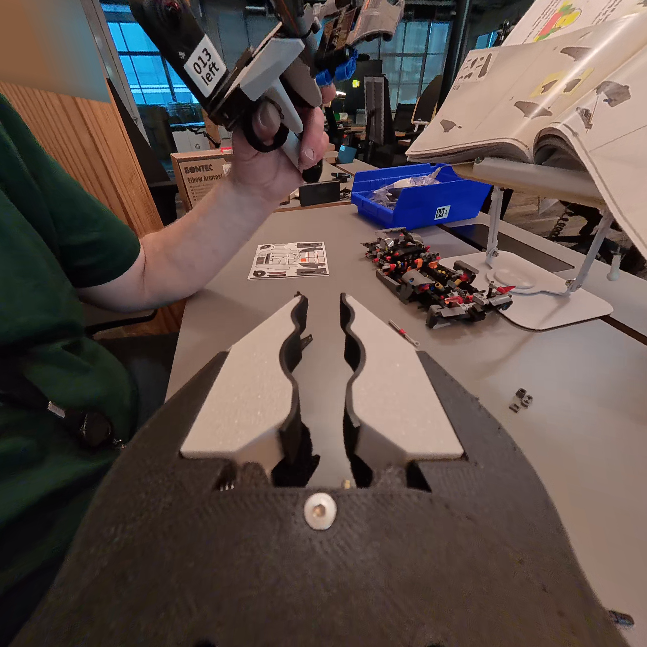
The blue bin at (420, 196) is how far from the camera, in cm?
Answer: The distance from the camera to the blue bin at (420, 196) is 60.6 cm.
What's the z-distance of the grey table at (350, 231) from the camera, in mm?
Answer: In camera coordinates, the grey table at (350, 231) has a depth of 670 mm.
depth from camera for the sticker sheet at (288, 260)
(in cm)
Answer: In this image, the depth of the sticker sheet at (288, 260) is roughly 55.5 cm.
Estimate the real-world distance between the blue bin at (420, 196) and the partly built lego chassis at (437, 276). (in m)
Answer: A straight line from the blue bin at (420, 196) to the partly built lego chassis at (437, 276) would be 0.284 m long.
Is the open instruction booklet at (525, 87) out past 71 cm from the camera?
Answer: no
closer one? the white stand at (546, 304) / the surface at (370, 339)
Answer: Between the surface at (370, 339) and the white stand at (546, 304), the nearer to the camera turns out to be the surface at (370, 339).
